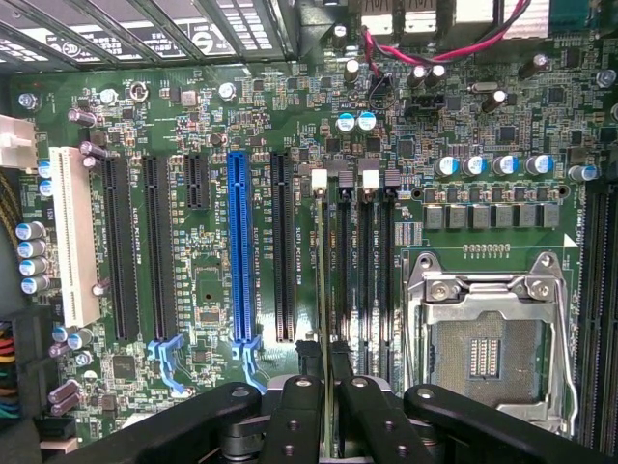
[INFO] point (558, 382) observed depth: 18.2 centimeters
[INFO] distance from camera to the CPU socket at (483, 339): 18.2 centimeters
[INFO] camera-to-point (224, 170) distance: 18.4 centimeters
[INFO] point (447, 72) distance from viewpoint: 17.3 centimeters
[INFO] lens-to-motherboard at (212, 290) distance: 19.1 centimeters
[INFO] point (579, 224) distance from viewpoint: 17.6 centimeters
[INFO] point (608, 308) z distance from camera: 17.6 centimeters
